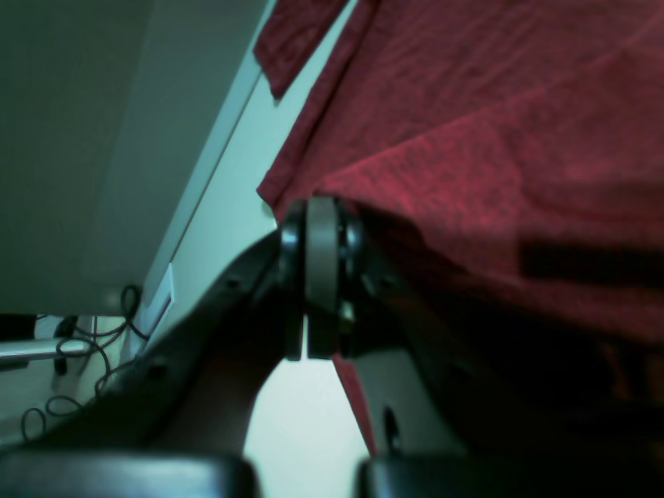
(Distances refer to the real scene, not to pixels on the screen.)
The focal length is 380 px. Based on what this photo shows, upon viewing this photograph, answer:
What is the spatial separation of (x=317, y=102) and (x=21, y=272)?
543 mm

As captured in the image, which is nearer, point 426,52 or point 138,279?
point 426,52

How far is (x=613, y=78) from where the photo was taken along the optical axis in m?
0.14

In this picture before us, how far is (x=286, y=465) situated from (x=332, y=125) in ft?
0.84

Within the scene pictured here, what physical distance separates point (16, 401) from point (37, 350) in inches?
27.63

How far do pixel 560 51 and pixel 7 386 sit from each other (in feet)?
6.67

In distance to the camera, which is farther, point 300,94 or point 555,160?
point 300,94

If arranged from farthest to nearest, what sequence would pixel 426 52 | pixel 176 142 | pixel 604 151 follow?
1. pixel 176 142
2. pixel 426 52
3. pixel 604 151

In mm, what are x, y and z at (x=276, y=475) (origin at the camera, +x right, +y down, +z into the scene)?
(-43, 173, 282)

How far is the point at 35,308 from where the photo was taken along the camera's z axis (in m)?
0.60

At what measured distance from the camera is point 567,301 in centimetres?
13.5

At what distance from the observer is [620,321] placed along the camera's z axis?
0.12m

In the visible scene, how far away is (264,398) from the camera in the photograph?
313mm

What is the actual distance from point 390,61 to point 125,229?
47.9 cm

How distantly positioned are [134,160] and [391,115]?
1.273 ft

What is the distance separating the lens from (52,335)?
3.737 ft

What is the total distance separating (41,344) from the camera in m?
1.05

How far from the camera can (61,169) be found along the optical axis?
461mm

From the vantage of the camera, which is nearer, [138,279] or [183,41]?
[183,41]

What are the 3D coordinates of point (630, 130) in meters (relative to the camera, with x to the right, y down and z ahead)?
(0.107, -0.043, 0.138)

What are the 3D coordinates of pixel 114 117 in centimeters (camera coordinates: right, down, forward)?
(-26.0, -15.7, 43.9)

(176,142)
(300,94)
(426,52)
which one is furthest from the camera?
(176,142)

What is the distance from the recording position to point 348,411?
230mm
